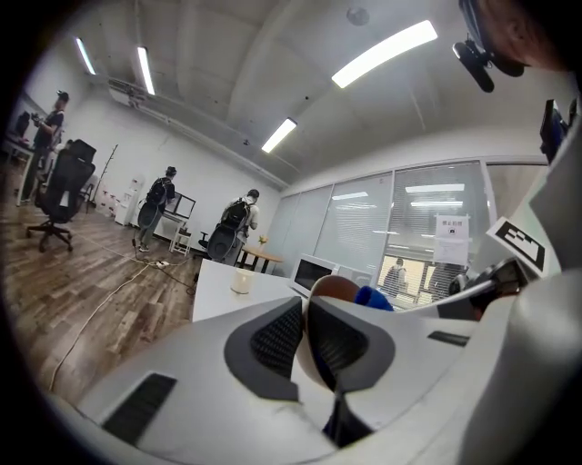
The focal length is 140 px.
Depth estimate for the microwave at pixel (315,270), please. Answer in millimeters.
792 millimeters
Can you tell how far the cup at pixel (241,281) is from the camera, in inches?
21.0 inches
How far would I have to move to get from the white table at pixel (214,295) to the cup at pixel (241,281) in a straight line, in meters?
0.129 meters
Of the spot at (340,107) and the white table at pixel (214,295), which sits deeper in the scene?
the spot at (340,107)
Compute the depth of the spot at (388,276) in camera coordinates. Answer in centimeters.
123.0 centimeters
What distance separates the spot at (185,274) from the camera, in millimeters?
1665 millimeters
